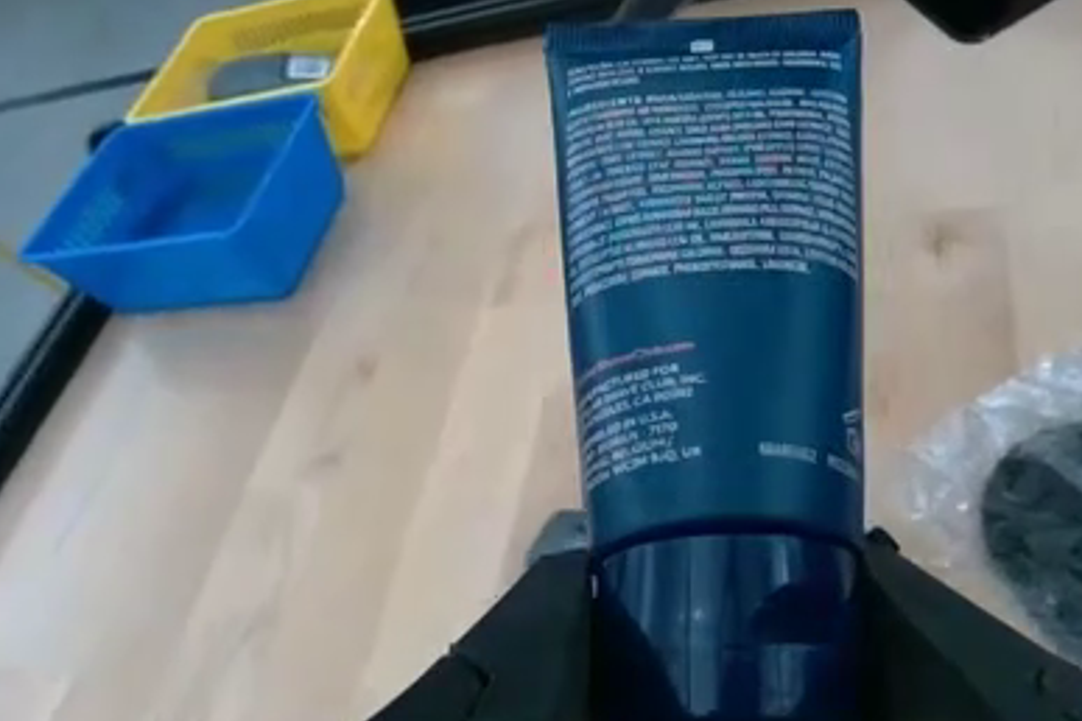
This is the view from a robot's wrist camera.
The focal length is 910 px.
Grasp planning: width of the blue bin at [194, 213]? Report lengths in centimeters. 16.8 cm
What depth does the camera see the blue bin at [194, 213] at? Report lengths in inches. 22.0 in
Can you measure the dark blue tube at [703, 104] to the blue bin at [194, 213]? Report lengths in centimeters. 55.4 cm
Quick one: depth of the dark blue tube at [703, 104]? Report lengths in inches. 3.6 in
